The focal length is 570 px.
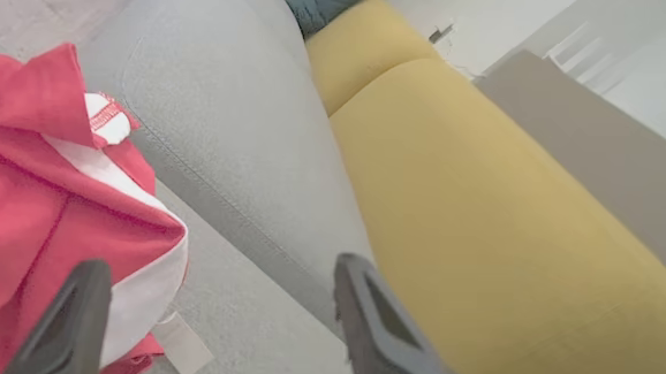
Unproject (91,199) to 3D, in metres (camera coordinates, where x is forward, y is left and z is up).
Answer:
(0.210, 0.094, -0.005)

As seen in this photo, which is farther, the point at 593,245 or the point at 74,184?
the point at 593,245

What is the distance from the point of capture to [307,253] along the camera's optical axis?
732 mm

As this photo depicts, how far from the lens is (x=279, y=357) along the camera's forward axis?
40.8 centimetres

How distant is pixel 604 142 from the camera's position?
144.3 cm

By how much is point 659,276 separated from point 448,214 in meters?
0.330

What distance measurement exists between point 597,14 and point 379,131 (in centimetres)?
95.8

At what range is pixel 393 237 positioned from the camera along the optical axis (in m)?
1.096

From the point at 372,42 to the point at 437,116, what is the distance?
695 millimetres

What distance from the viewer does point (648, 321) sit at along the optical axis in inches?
30.07

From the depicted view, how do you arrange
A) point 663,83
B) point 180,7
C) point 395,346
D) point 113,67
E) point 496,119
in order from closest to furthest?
point 395,346, point 113,67, point 180,7, point 496,119, point 663,83

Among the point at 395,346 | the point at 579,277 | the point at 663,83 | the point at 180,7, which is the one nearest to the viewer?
the point at 395,346

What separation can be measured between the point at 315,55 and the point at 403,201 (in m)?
1.214

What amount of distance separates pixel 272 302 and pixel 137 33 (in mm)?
497

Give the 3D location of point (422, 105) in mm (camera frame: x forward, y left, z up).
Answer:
(1421, -204, 192)

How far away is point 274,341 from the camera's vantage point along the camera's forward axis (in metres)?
0.421

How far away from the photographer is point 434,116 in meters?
1.334

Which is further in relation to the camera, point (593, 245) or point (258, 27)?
point (258, 27)

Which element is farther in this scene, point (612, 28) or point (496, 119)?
point (612, 28)

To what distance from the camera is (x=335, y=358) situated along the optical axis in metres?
0.499

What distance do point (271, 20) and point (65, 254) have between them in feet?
5.399

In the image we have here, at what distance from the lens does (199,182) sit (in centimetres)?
63.5

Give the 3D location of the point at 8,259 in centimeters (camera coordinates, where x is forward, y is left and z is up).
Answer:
(17.7, 11.2, -2.5)
